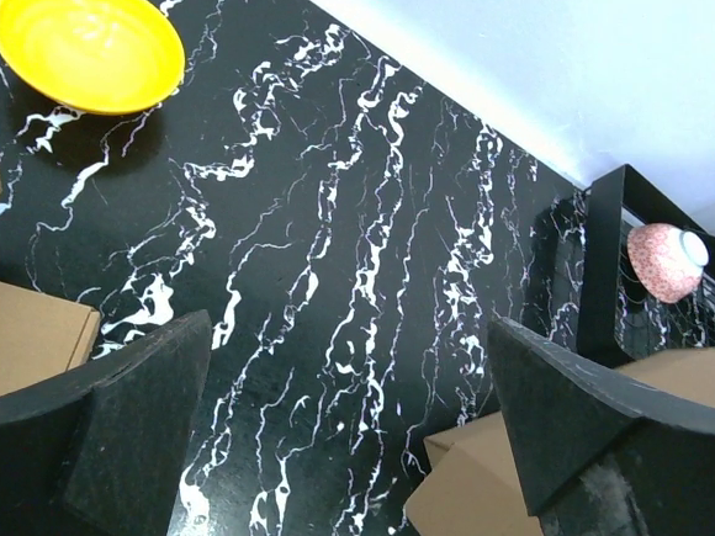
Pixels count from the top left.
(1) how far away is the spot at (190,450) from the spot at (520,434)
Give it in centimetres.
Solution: About 27.9 centimetres.
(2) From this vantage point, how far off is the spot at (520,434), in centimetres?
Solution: About 11.9 centimetres.
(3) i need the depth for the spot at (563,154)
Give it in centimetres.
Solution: About 68.7 centimetres.
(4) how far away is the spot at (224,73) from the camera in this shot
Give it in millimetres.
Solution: About 464 millimetres.
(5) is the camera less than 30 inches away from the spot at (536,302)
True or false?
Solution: True.
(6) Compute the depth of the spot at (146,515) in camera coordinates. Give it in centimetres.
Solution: About 10.3 centimetres.
